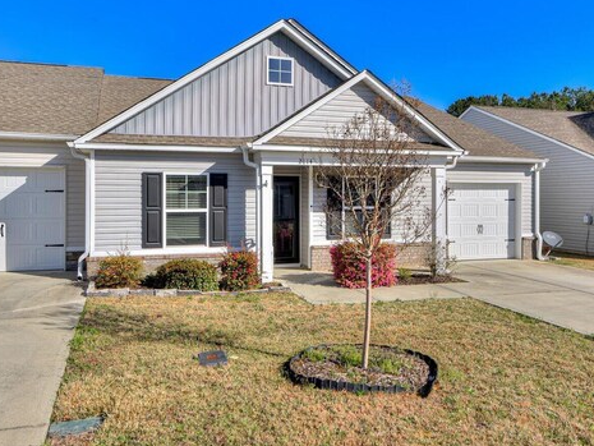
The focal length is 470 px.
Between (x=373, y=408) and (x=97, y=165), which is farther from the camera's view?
(x=97, y=165)

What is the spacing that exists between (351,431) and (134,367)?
2.54m

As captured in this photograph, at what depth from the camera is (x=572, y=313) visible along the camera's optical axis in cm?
741

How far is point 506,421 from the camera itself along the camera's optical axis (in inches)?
150

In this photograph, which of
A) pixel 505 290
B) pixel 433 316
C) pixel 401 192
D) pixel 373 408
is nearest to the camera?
pixel 373 408

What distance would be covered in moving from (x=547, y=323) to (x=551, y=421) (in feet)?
11.1

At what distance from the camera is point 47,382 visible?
4746 millimetres

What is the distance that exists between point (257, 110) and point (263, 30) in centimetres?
192

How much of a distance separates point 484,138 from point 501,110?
6.06 metres

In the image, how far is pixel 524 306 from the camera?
7935mm

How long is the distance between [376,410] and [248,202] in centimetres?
742

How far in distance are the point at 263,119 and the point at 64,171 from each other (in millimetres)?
4947

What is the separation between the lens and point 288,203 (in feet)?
38.6

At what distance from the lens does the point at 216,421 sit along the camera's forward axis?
383 centimetres

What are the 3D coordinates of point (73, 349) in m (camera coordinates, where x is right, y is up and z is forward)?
(-2.64, -1.49, 5.70)

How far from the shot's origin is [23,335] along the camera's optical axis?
6.40 meters

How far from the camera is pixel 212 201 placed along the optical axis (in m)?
10.6

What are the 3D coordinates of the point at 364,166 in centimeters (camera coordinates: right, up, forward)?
(75, 62, 520)

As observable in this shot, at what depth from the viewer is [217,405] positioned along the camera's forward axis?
4.11 m

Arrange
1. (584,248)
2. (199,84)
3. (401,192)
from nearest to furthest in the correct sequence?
(401,192)
(199,84)
(584,248)

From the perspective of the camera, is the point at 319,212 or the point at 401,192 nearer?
the point at 401,192

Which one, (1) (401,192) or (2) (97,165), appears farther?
(2) (97,165)

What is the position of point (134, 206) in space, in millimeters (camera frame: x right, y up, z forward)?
(-3456, 360, 10175)
